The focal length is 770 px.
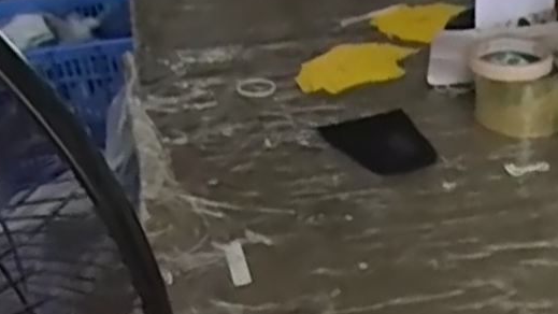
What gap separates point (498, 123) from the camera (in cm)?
81.2

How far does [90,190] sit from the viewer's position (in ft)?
0.865

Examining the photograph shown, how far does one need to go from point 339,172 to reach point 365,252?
129 mm

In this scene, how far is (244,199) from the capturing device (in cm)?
74.3

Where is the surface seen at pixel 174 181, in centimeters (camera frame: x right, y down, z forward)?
(-10.3, 2.4, 78.0)

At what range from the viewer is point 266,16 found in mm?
1156

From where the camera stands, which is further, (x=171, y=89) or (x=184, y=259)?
(x=171, y=89)

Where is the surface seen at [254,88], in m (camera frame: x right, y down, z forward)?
(-0.030, -0.084, 0.961)

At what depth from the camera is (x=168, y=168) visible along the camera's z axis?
791 millimetres

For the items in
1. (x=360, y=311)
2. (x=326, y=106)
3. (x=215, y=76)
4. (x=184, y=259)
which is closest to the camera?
(x=360, y=311)

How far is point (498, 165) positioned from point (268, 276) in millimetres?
266

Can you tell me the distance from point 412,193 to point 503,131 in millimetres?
159

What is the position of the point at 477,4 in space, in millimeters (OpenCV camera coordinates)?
(239, -183, 916)

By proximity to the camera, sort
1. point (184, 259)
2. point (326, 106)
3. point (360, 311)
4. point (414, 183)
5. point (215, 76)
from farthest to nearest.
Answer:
point (215, 76), point (326, 106), point (414, 183), point (184, 259), point (360, 311)

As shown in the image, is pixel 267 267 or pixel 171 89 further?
pixel 171 89

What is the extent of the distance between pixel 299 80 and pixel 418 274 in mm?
422

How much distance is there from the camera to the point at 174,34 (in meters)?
1.207

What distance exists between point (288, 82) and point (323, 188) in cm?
27.0

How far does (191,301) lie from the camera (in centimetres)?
61.9

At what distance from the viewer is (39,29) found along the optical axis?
1.878 m

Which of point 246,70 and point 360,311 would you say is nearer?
point 360,311

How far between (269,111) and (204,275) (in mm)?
303

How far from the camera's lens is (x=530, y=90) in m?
0.783
